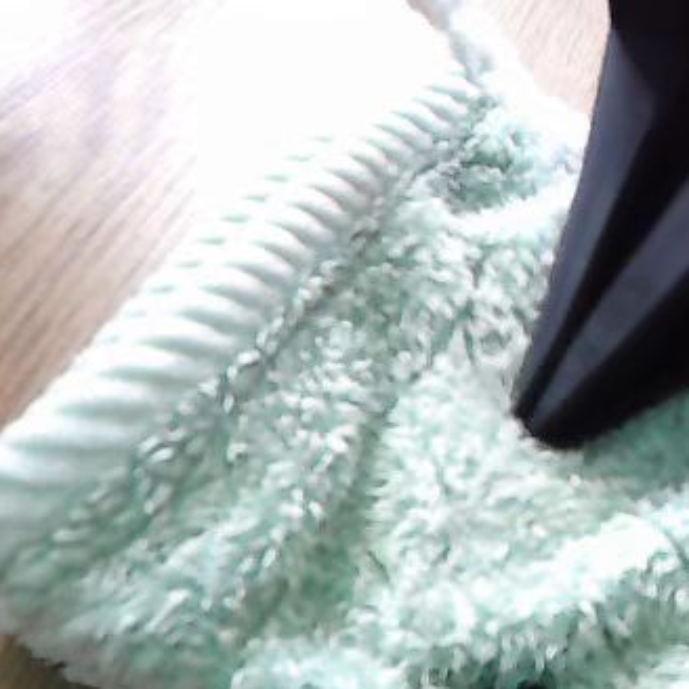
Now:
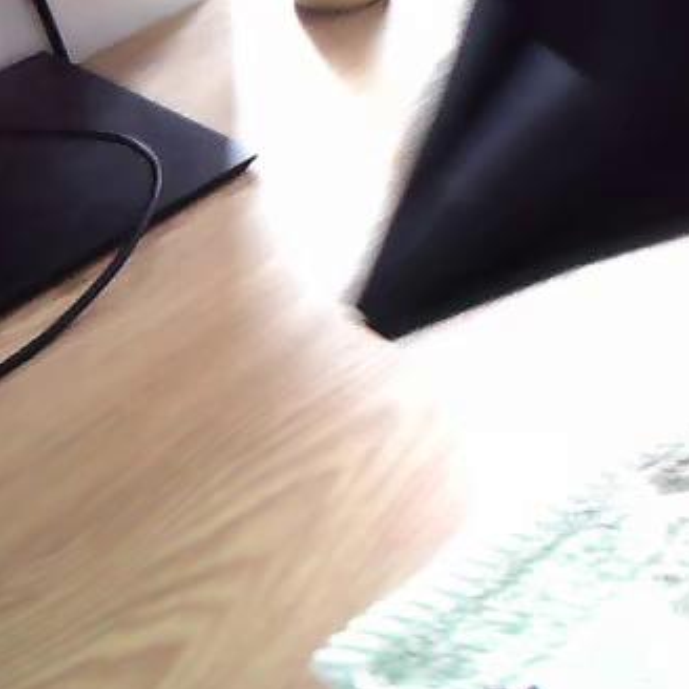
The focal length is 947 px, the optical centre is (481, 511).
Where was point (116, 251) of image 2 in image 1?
out of view
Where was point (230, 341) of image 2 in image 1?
out of view
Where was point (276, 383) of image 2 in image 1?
out of view
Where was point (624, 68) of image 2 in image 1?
out of view
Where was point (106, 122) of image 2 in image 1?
out of view
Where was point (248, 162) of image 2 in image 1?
out of view
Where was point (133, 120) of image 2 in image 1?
out of view
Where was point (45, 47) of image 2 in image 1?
out of view
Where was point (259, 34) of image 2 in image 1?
out of view
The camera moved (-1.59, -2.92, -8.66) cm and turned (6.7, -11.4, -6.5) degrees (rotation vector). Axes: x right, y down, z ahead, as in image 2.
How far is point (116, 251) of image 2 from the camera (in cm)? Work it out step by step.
Match in image 1: out of view, so can't triangulate
Depth by eye ≈ 38.7 cm
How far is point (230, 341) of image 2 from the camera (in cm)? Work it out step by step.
Match in image 1: out of view, so can't triangulate
Depth by eye ≈ 34.8 cm
